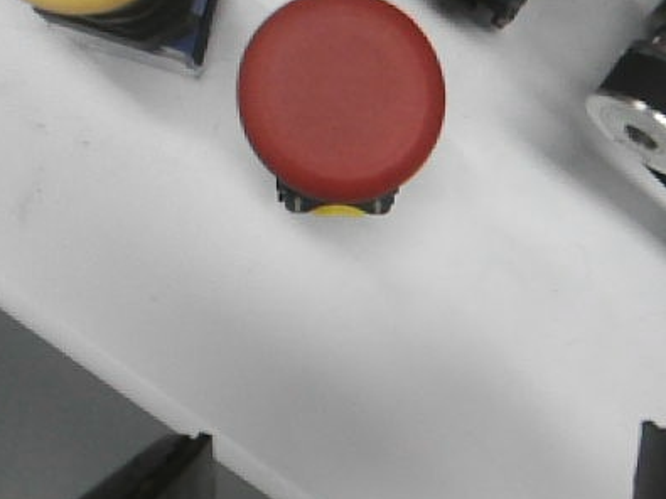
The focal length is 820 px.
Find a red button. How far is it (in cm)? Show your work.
Position in the image: (343, 88)
Edge pixels: (267, 21), (416, 170)
Span in the image = √((416 - 267)² + (170 - 21)²) = 211 px
Real span ≈ 3.8 cm
Depth = focal length × real span / span in the image = 820 × 3.8 / 211 = 14.8 cm
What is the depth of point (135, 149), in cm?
21.8
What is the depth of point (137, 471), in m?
0.100
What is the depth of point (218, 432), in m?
0.225
